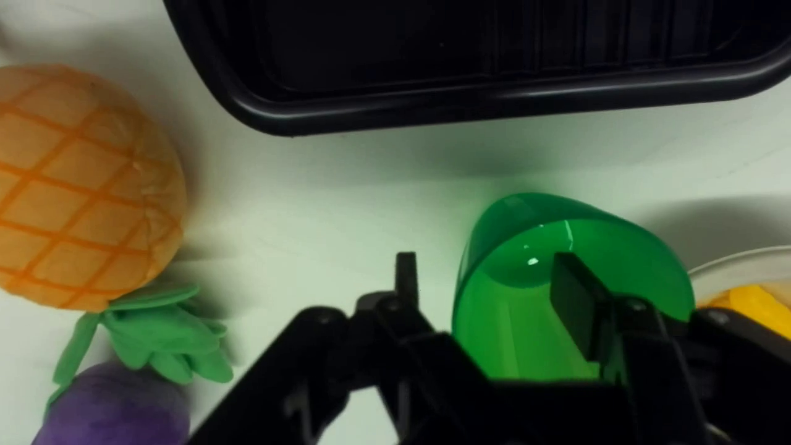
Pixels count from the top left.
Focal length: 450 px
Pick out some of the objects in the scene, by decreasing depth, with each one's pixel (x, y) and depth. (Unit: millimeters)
- purple plush toy: [107, 403]; 217 mm
- yellow object: [753, 301]; 209 mm
- black plastic tray: [283, 67]; 203 mm
- white bowl: [770, 267]; 185 mm
- yellow object: [93, 197]; 168 mm

